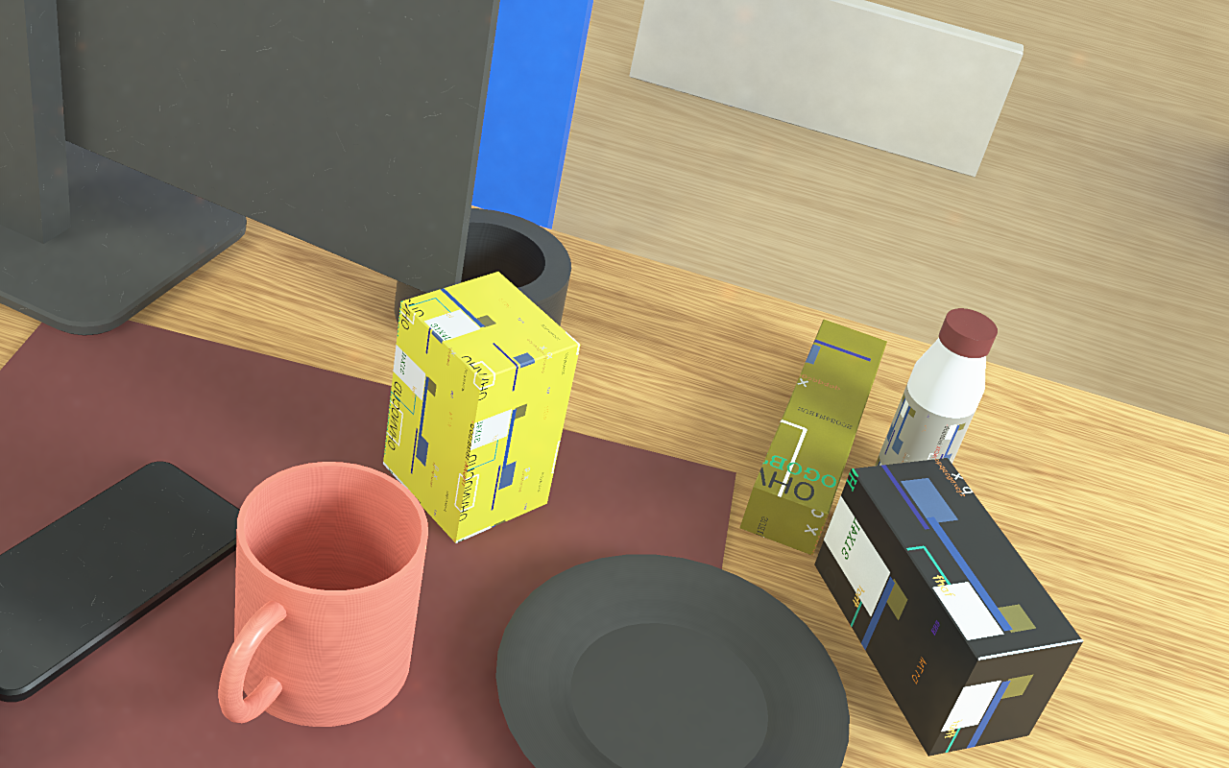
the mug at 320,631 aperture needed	8 centimeters.
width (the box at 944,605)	10 centimeters.
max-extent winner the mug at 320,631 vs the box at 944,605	The box.
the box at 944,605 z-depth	70 centimeters.
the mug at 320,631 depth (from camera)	62 centimeters.
